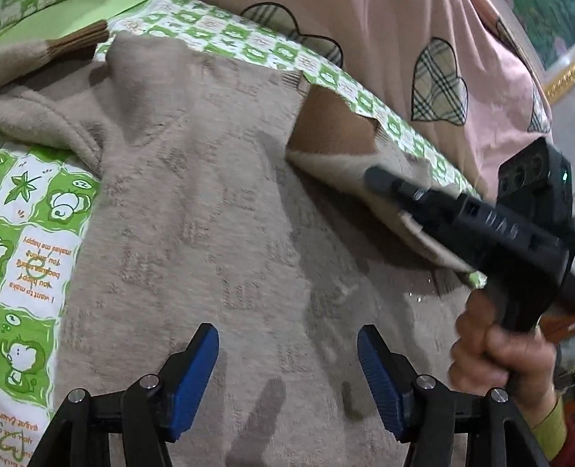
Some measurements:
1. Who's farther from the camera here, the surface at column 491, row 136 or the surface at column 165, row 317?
The surface at column 491, row 136, by depth.
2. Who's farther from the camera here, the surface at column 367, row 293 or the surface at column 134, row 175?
The surface at column 367, row 293, by depth.
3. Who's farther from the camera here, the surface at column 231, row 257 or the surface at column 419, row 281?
The surface at column 419, row 281, by depth.
